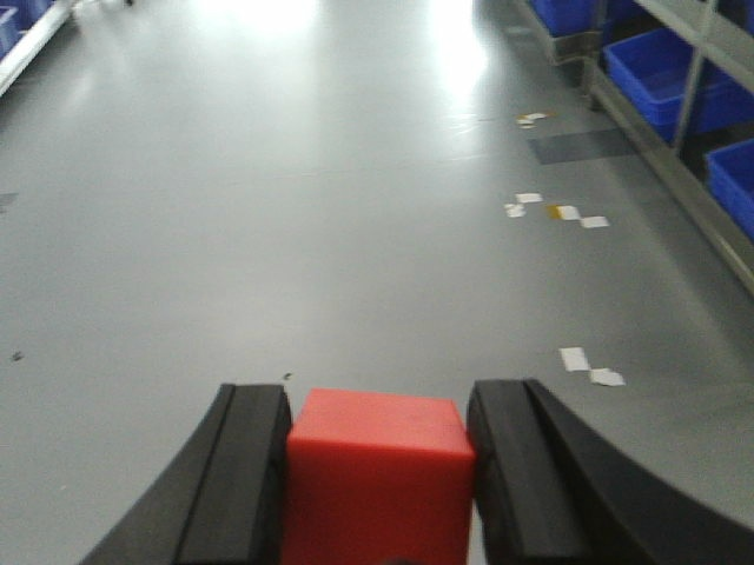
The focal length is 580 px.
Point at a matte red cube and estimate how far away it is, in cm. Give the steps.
Pixel: (381, 485)
Edge pixels: (288, 476), (472, 485)
Apparent size = sqrt((472 - 288)**2 + (485 - 476)**2) = 184 px
Actual size ~ 3.3 cm
Depth = focal length * actual size / apparent size = 580 * 3.3 / 184 = 10.4 cm
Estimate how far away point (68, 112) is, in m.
2.94
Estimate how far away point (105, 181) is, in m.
2.10
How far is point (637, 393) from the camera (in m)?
1.21
